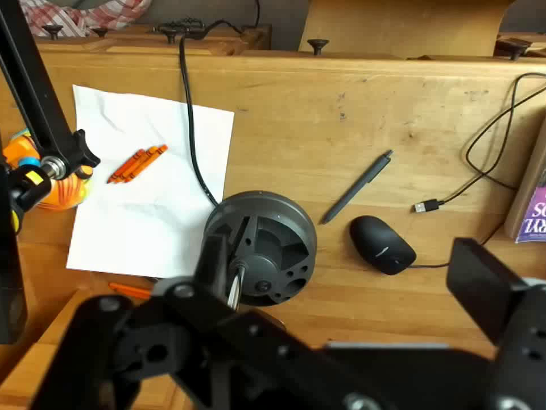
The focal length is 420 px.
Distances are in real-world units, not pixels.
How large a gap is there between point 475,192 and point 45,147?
1.688 ft

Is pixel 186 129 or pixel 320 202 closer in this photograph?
pixel 186 129

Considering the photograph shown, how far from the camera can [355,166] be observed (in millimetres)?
567

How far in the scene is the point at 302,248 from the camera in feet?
1.835

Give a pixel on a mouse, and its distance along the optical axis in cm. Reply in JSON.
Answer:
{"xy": [382, 245], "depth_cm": 58.7}

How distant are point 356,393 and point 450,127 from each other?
20.63 inches

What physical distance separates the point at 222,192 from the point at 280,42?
0.734 metres

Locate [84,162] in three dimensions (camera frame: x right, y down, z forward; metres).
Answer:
(-0.159, -0.036, 0.347)

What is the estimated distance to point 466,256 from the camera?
15.0 cm

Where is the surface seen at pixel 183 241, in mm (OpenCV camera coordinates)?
(-136, 56, 627)

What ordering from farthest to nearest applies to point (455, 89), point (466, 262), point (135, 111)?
point (135, 111)
point (455, 89)
point (466, 262)

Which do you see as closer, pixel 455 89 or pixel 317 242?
pixel 455 89

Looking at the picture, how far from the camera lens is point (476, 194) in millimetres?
572

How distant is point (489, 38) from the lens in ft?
2.531

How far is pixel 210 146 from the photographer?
568mm

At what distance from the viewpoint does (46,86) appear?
0.307 metres

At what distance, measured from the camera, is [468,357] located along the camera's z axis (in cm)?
9.4

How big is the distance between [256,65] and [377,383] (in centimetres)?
48.5
